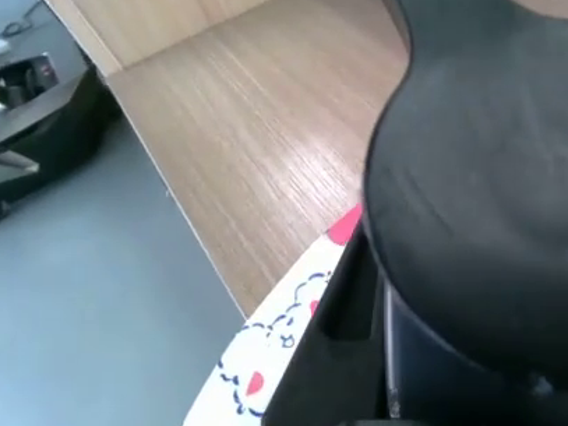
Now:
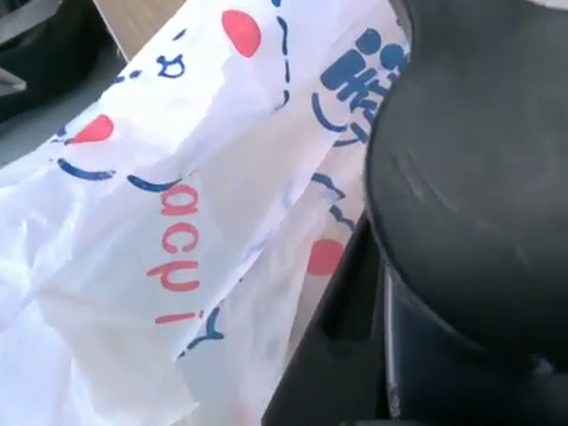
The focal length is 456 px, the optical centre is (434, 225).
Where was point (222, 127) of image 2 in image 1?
hidden
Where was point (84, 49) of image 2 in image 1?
[93, 130]
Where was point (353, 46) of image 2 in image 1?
hidden
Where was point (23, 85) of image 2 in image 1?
[35, 167]
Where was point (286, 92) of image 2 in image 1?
hidden
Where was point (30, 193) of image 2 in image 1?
[239, 418]
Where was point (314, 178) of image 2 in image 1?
hidden
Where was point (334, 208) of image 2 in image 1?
hidden
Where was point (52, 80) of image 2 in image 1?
[63, 160]
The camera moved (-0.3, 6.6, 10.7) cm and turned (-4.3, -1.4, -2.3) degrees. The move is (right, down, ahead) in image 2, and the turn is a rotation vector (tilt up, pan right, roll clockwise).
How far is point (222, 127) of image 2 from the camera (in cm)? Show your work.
Same point in image 1: hidden, so can't triangulate
Depth by eye ≈ 11.1 cm
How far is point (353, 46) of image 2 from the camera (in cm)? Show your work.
Same point in image 1: hidden, so can't triangulate
Depth by eye ≈ 15.7 cm
